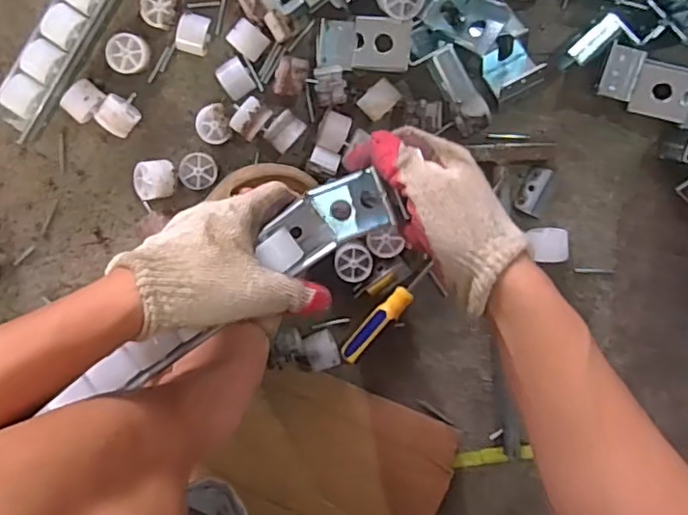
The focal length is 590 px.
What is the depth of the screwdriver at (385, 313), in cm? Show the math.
Edge pixels: (341, 359), (430, 270)
Real size across the line of sight ≈ 11.9 cm
Apparent size = √((430 - 341)² + (359 - 270)²) = 126 px
Depth = focal length · real size / apparent size = 590 · 11.9 / 126 = 55.7 cm
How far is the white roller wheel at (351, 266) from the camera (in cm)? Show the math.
Edge pixels: (354, 241), (354, 285)
Real size across the line of sight ≈ 4.1 cm
Apparent size = 285 - 241 = 44 px
Depth = focal length · real size / apparent size = 590 · 4.1 / 44 = 55.0 cm
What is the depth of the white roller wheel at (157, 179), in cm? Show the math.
Edge pixels: (132, 182), (177, 182)
Real size across the line of sight ≈ 4.2 cm
Apparent size = 177 - 132 = 45 px
Depth = focal length · real size / apparent size = 590 · 4.2 / 45 = 55.1 cm
